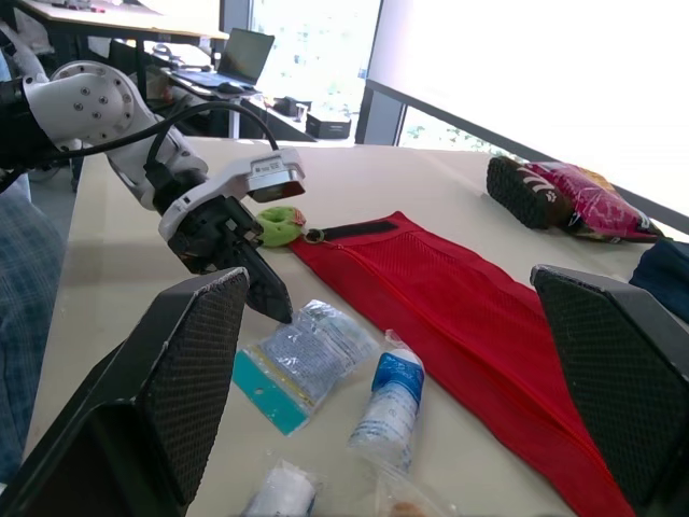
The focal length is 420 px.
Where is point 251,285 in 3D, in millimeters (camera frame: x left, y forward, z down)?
(73, 326, 20)

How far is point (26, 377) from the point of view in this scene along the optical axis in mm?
526

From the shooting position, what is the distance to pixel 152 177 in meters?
0.331

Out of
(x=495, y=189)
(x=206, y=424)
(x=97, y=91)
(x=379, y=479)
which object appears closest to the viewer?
(x=206, y=424)

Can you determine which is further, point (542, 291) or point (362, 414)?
point (362, 414)

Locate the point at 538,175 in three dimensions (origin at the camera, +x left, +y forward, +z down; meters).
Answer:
(-0.295, 0.643, -0.130)

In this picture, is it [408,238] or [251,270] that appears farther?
[408,238]

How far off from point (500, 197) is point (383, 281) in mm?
353

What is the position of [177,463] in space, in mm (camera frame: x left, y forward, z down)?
(26, 64, 31)

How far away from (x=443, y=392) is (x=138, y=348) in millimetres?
272

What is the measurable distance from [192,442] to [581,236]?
25.55 inches

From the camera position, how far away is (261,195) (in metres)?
0.332

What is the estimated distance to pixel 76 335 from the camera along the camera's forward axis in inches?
11.74

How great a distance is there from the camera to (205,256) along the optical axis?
1.098 feet

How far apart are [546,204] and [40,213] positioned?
688 mm

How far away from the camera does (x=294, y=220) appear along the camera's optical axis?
1.472ft

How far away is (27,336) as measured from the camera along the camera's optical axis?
1.662 feet

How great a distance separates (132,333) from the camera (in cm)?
6.6

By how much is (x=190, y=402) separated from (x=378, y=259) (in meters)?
0.379

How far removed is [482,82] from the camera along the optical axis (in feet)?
3.487

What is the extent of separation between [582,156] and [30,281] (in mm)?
971

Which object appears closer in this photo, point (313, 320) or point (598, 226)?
point (313, 320)

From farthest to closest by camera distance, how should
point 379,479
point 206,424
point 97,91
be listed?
point 97,91 > point 379,479 > point 206,424
